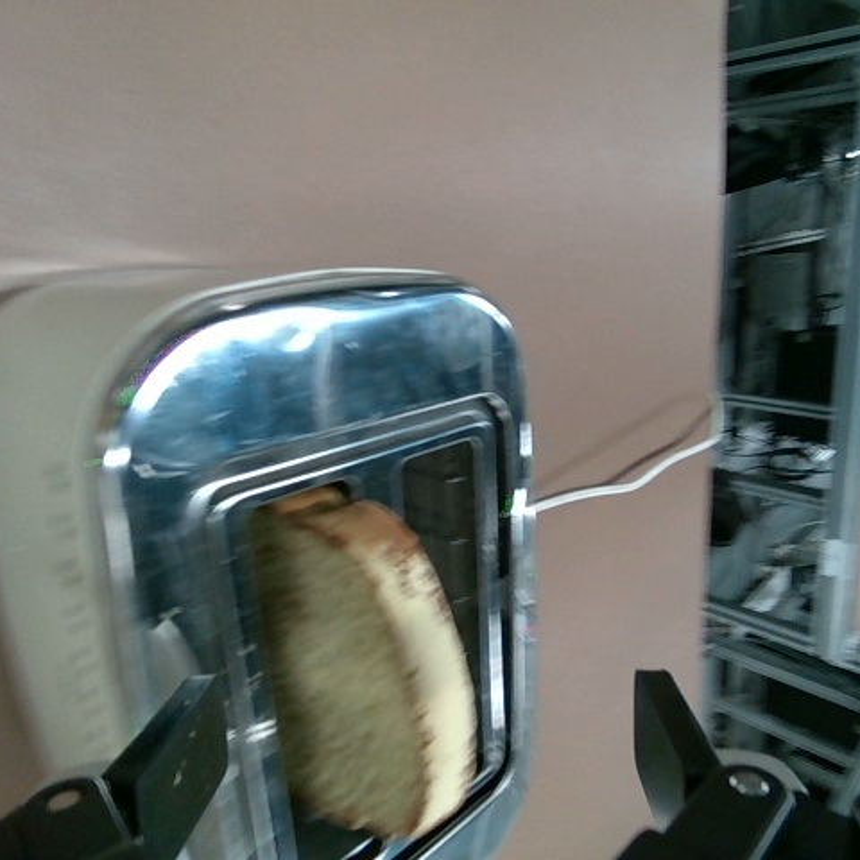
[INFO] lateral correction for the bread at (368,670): left
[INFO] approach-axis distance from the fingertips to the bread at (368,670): 0.024 m
